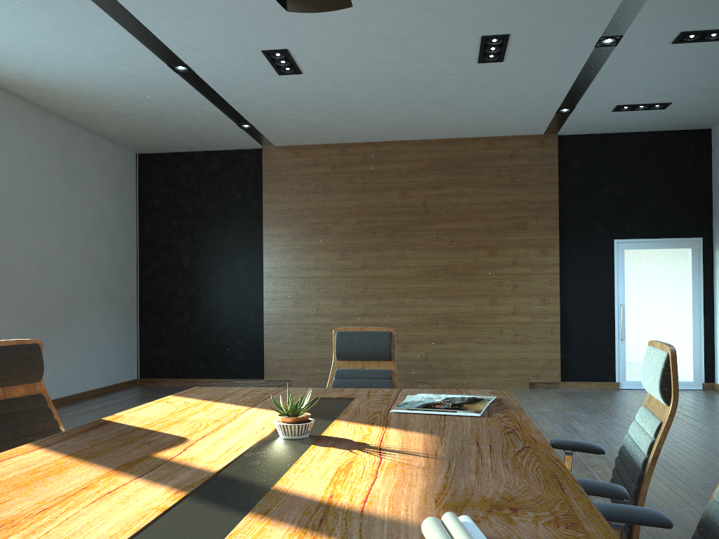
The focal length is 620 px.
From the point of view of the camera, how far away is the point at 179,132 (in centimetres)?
882

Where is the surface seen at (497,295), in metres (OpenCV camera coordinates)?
(2.03, -0.04, 9.14)

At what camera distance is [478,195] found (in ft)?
30.1

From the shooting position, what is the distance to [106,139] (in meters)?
9.12

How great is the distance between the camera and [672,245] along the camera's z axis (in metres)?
8.91

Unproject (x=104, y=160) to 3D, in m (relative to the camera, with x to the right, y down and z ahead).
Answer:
(-3.72, -2.02, 9.09)

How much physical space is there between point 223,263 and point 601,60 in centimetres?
607

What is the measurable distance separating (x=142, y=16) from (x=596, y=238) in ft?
21.9

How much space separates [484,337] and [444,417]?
6.75 meters

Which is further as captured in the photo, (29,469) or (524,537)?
(29,469)

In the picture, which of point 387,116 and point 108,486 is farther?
point 387,116

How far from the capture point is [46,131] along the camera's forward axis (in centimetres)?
776

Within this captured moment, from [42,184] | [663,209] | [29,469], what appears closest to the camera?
[29,469]

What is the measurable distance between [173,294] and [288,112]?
12.1 feet

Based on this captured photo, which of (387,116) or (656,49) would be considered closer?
(656,49)

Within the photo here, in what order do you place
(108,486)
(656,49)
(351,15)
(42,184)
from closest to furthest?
(108,486)
(351,15)
(656,49)
(42,184)

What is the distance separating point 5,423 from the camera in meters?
2.71

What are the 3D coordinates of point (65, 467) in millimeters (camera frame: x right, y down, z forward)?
(-871, 501, 1844)

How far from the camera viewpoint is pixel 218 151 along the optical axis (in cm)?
984

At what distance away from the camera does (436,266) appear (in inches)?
364

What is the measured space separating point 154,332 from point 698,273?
8.24 metres

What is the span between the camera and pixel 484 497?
4.97ft

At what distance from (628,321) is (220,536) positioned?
345 inches
